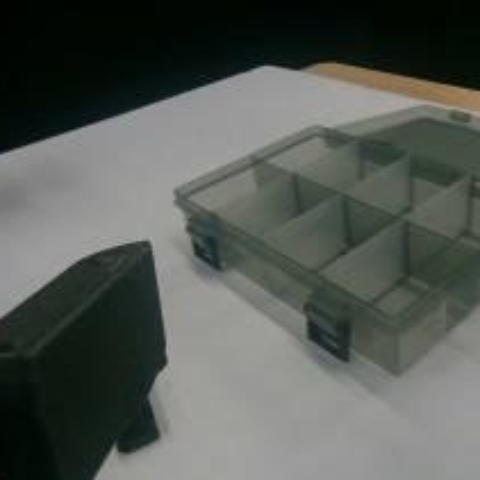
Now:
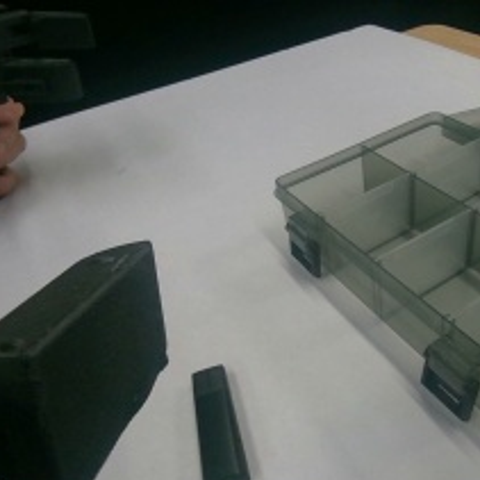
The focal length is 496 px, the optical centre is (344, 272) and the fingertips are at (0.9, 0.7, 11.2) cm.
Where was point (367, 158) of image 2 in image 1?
[258, 167]
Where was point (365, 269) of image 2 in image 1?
[252, 250]
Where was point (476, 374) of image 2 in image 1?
[345, 315]
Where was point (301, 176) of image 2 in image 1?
[199, 185]
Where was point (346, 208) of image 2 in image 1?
[239, 206]
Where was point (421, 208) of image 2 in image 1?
[307, 203]
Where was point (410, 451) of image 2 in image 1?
[300, 392]
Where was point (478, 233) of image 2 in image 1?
[353, 215]
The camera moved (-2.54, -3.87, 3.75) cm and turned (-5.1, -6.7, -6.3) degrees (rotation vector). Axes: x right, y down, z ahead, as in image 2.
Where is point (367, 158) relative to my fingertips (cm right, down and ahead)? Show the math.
Match in image 1: (258, 167)
Lens distortion: small
With the camera's turn undone = (258, 167) rotated by (5.1, 6.7, 6.3) degrees = (330, 116)
Shift in y = 116 − 158 = -42 px
Pixels from centre = 116 − 272 = -156 px
Depth = (focal length × move down − pixels from centre × move ahead) / shift = (496 × (-3.87) − (-156) × 3.75) / (-42) = (-1919.52 − (-585)) / (-42) = -1334.52 / (-42) = 31.8 cm
Right of the camera = (x − centre x) × depth / focal length = (367 − 344) × 31.8 / 496 = 1.5 cm
Down from the camera = (y − centre y) × depth / focal length = (158 − 272) × 31.8 / 496 = -7.3 cm
From the fingertips = (right, down, depth) − fingertips = (1.5, -7.3, 31.8) − (0.9, 0.7, 11.2) = (0.6, -8.0, 20.6) cm
Would the fingertips close on that exact spot? no
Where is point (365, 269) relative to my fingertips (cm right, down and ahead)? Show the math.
Match in image 1: (252, 250)
Lens distortion: small
With the camera's turn undone = (252, 250) rotated by (5.1, 6.7, 6.3) degrees = (316, 199)
Shift in y = 199 − 269 = -70 px
Pixels from centre = 199 − 272 = -73 px
Depth = (focal length × move down − pixels from centre × move ahead) / shift = (496 × (-3.87) − (-73) × 3.75) / (-70) = (-1919.52 − (-273.75)) / (-70) = -1645.77 / (-70) = 23.5 cm
Right of the camera = (x − centre x) × depth / focal length = (365 − 344) × 23.5 / 496 = 1.0 cm
Down from the camera = (y − centre y) × depth / focal length = (269 − 272) × 23.5 / 496 = -0.1 cm
From the fingertips = (right, down, depth) − fingertips = (1.0, -0.1, 23.5) − (0.9, 0.7, 11.2) = (0.1, -0.8, 12.3) cm
Would the fingertips close on that exact spot? no
